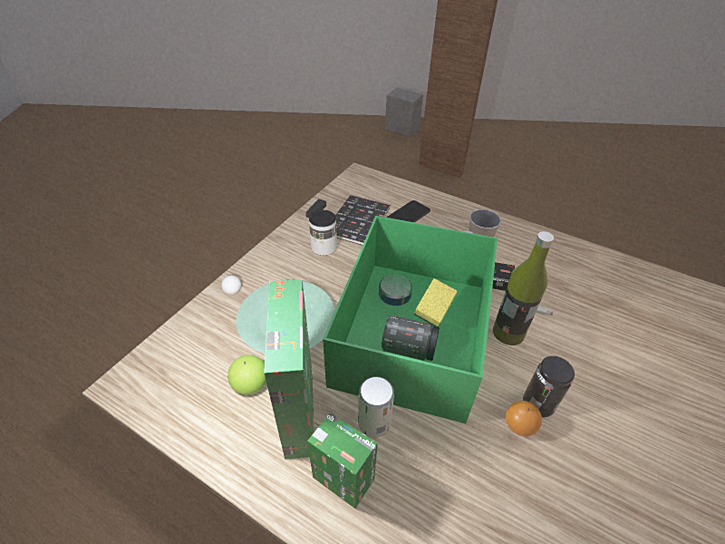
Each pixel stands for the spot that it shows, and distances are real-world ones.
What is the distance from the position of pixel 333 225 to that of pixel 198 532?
97.8 cm

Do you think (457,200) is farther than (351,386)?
Yes

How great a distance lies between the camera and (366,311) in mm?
1137

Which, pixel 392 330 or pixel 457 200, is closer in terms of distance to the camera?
pixel 392 330

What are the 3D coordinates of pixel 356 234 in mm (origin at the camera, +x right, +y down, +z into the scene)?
(-17, -110, 1336)

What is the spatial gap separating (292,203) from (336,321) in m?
1.667

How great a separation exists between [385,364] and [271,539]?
815 millimetres

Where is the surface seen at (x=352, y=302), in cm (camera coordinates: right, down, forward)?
(-2.4, 6.9, 104.7)

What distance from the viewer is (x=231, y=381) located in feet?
3.050

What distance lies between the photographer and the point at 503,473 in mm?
861

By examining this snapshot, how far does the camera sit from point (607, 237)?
7.658ft

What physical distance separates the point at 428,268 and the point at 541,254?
0.355 meters

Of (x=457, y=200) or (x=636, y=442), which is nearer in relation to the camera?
(x=636, y=442)

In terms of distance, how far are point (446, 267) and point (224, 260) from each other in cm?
130.6

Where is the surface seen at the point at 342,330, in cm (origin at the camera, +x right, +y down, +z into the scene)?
(-4.5, 12.8, 100.1)

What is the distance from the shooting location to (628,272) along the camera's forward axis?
49.51 inches

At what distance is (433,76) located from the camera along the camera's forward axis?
240.9 centimetres

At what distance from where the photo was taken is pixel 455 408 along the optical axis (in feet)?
2.963

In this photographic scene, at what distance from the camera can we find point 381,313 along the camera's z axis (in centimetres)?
113.4

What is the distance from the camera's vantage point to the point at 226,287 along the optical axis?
1142 millimetres

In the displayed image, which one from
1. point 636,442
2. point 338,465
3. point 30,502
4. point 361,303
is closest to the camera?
point 338,465

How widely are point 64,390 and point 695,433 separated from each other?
1.903m

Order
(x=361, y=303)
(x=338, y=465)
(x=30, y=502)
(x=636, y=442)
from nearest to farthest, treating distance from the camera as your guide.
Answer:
(x=338, y=465) → (x=636, y=442) → (x=361, y=303) → (x=30, y=502)
